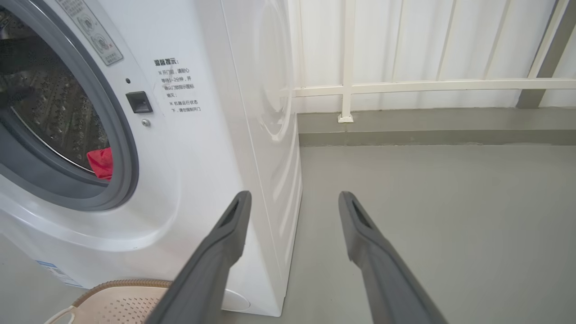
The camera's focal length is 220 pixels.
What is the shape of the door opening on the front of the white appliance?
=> Round
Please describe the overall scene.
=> A white front-loading washing machine stands on a grey floor at the left, with a red item visible inside its drum and part of a perforated basket in front of it. A pale railing runs along a low ledge in the background, with white panels behind it. Two dark gripper fingers extend into view from the bottom of the photo.
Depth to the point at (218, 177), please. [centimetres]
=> 23.4
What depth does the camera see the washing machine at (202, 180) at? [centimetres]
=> 24.0
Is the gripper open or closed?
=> Open
